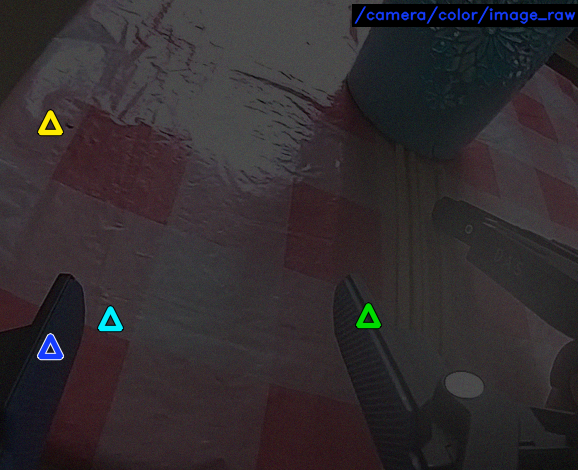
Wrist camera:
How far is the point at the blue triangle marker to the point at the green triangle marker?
6.6cm or so.

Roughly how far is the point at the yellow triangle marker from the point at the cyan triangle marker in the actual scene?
Around 10.0cm, point to point.

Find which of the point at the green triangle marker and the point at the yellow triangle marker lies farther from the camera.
That's the point at the yellow triangle marker.

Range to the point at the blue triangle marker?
Maybe 9.3cm.

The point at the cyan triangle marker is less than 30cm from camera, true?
Yep.

